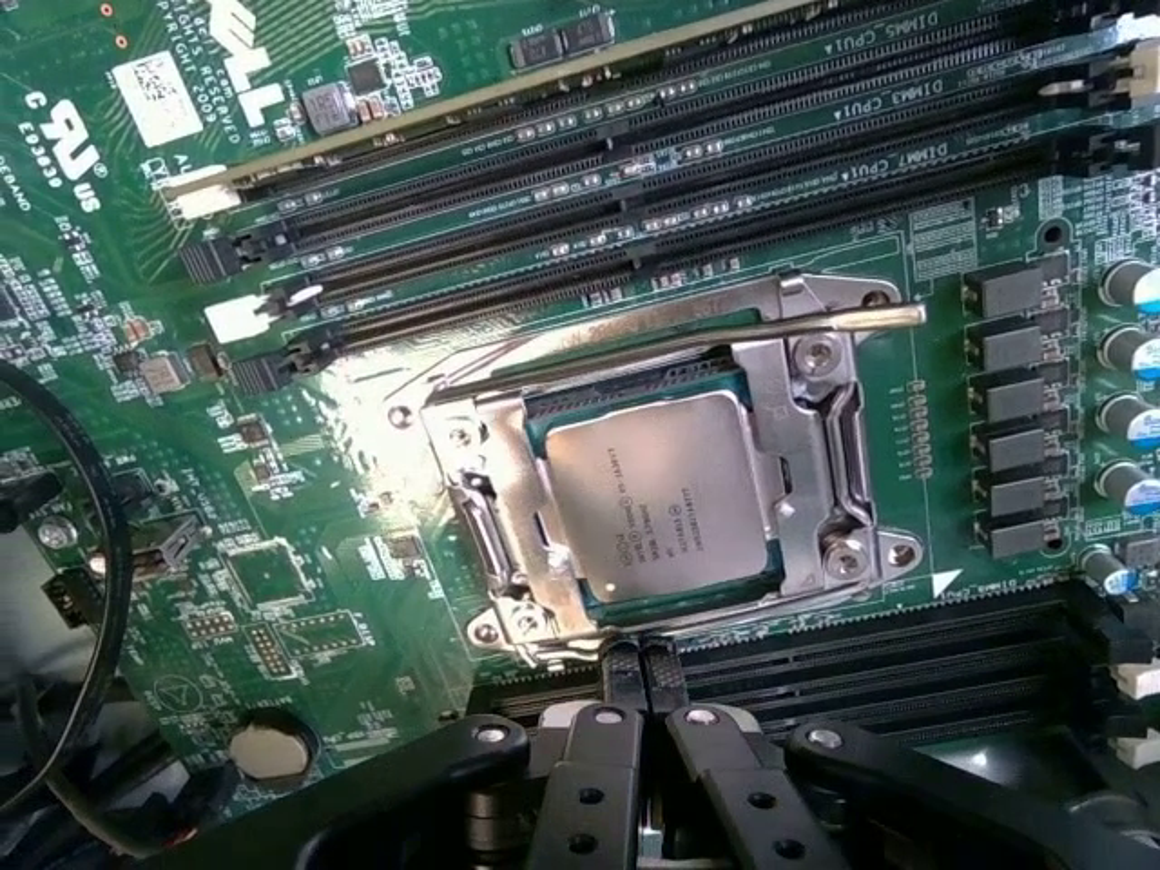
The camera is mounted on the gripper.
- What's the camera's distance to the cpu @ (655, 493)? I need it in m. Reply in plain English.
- The cpu @ (655, 493) has a depth from the camera of 0.141 m.
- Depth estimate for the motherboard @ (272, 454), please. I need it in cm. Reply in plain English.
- The motherboard @ (272, 454) appears at a camera distance of 15.1 cm.
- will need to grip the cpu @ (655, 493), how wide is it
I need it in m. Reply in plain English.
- The real width of the cpu @ (655, 493) is roughly 0.040 m.
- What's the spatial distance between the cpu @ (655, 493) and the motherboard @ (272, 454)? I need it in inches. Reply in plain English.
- The direct distance between the cpu @ (655, 493) and the motherboard @ (272, 454) works out to 3.2 in.
